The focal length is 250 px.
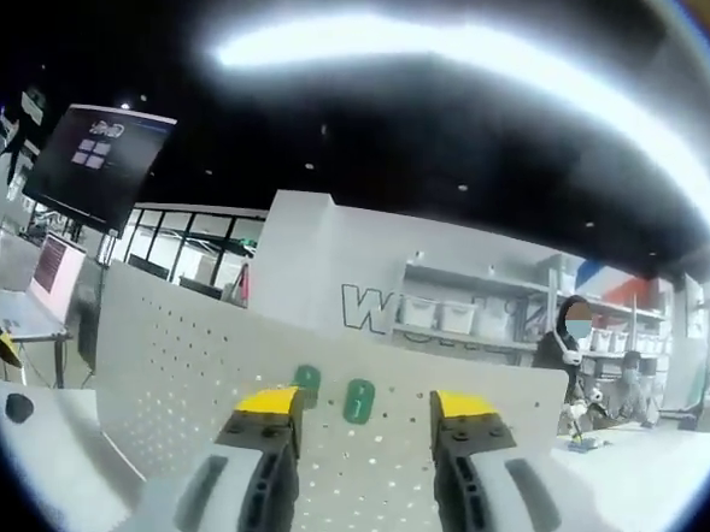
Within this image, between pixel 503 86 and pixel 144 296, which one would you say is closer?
pixel 144 296

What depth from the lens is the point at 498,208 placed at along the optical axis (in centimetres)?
242.2

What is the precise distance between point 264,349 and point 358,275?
2.564m

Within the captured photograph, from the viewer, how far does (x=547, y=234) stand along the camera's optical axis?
2448 millimetres

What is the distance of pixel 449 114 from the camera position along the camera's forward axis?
1.643 m

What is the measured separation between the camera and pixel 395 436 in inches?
7.63

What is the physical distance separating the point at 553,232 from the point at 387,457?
3.297 meters

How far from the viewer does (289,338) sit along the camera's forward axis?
0.233m

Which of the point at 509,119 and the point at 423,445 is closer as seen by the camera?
the point at 423,445

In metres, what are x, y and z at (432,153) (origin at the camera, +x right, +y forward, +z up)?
(0.684, 2.054, 1.012)

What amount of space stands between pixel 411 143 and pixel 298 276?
1.739 meters

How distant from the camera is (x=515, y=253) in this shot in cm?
258.4

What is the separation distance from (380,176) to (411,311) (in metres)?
1.388

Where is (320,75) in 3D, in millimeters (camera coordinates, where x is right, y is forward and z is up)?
(-277, 1544, 1468)

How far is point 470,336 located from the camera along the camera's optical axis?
188.2 cm

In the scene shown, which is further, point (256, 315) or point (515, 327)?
point (515, 327)

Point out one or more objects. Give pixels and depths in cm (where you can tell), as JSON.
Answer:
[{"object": "white pegboard mounting plate", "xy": [179, 385], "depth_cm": 23.4}, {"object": "dark screen", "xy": [97, 157]}]

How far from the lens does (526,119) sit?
1420mm
